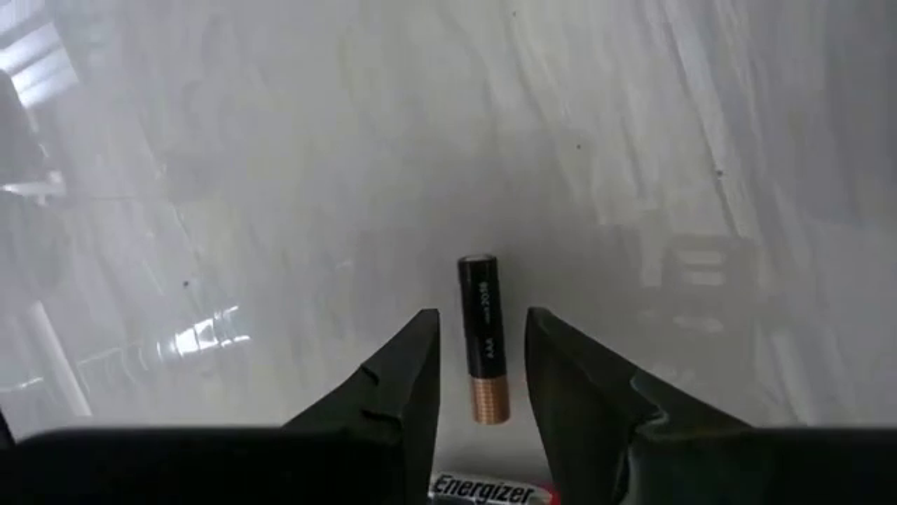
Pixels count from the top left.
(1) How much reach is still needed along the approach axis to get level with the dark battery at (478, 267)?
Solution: That'd be 0.6 centimetres.
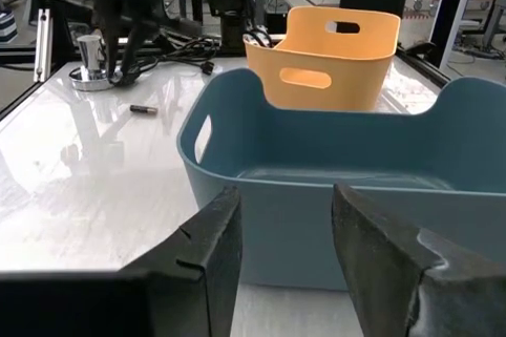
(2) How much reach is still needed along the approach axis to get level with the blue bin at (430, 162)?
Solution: That'd be 23.4 centimetres.
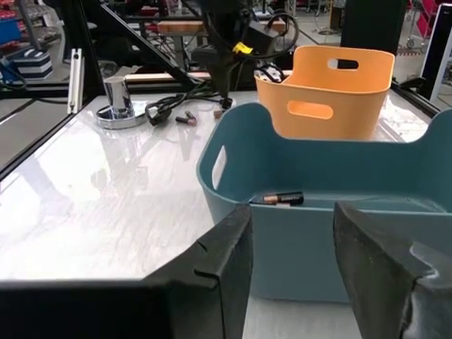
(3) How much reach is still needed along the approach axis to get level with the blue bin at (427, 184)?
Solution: That'd be 23.1 centimetres.
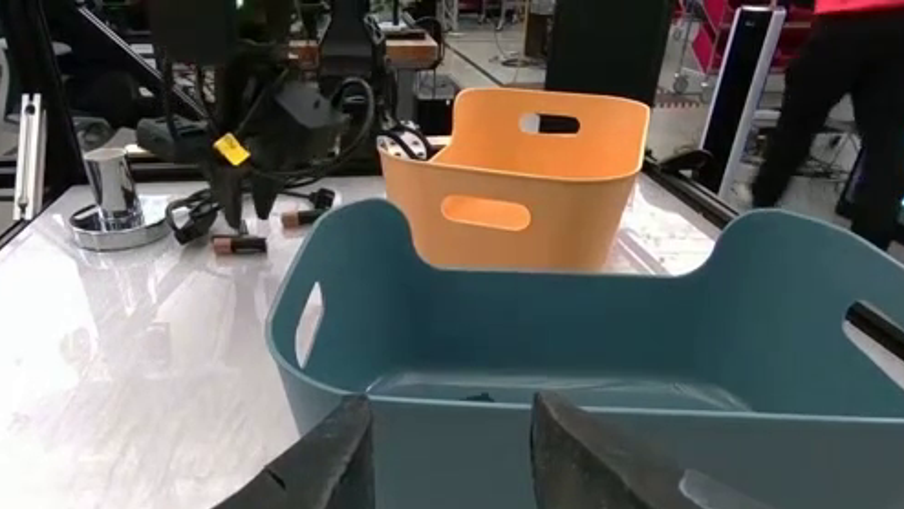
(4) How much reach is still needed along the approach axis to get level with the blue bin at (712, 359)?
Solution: That'd be 23.1 centimetres.
